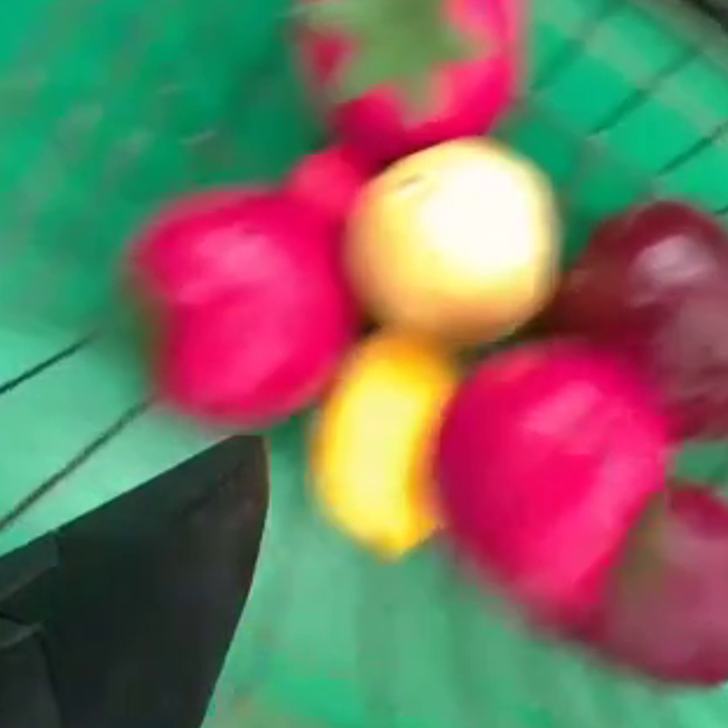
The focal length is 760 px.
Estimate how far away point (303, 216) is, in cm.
20.8
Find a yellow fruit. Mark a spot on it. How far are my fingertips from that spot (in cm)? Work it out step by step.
Where the fingertips would meet: at (549, 476), depth ≈ 10.9 cm
Yellow fruit: at (455, 223), depth ≈ 20.0 cm
Ahead = object depth - fingertip depth = 20.0 - 10.9 = 9.1 cm
Right of the fingertips ≈ -1.6 cm
Down from the fingertips ≈ -5.1 cm
Straight-line distance = √(ahead² + right² + down²) = √(9.1² + (-1.6)² + (-5.1)²) = 10.6 cm
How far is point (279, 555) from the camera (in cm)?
25.9
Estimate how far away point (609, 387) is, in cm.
19.1
